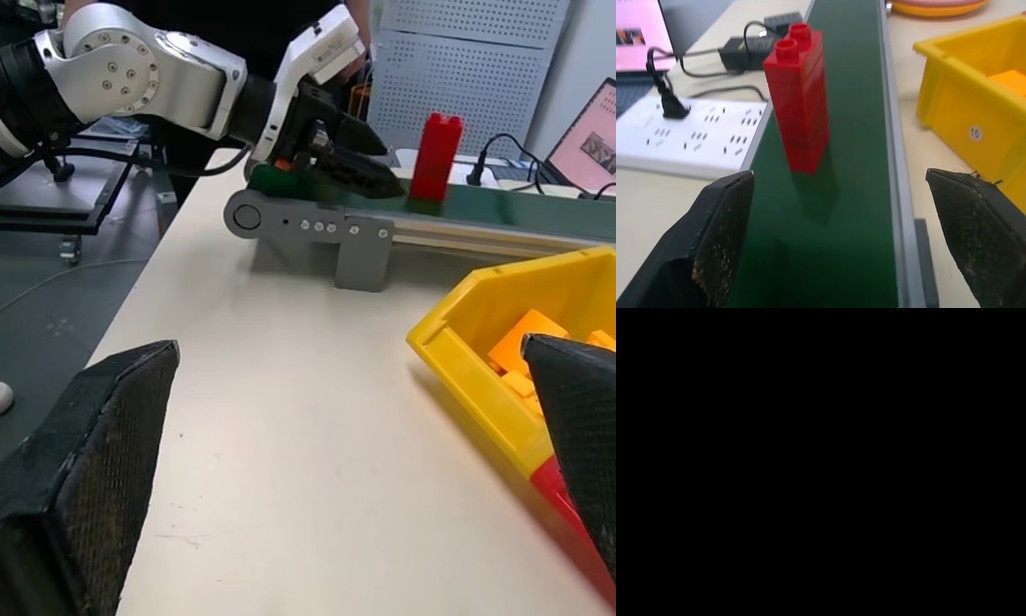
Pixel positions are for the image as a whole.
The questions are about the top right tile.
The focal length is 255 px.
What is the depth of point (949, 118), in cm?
23.9
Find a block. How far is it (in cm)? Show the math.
Position in the image: (799, 106)
Opposite edges: (790, 25), (802, 171)
Apparent span = sqrt((802 - 790)^2 + (171 - 25)^2) = 146 px
Actual span ≈ 7.5 cm
Distance from the camera = focal length * actual span / apparent span = 255 * 7.5 / 146 = 13.1 cm
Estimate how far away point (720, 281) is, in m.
0.065
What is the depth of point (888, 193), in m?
0.134
